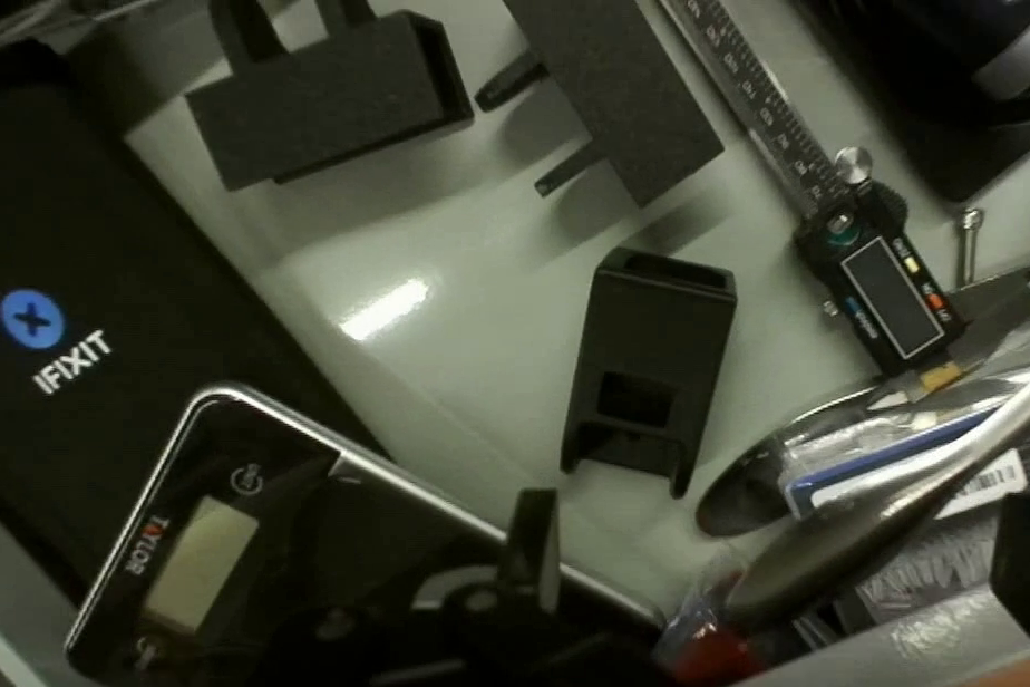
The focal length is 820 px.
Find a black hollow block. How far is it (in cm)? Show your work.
Pixel: (663, 299)
Endpoints: (578, 355), (713, 387)
Size in the image = √((713 − 578)² + (387 − 355)²) = 139 px
Physical size ≈ 4.3 cm
Distance = focal length × physical size / size in the image = 820 × 4.3 / 139 = 25.4 cm
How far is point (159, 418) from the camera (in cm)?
29.7
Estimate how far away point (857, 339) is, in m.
0.29
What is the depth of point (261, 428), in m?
0.28
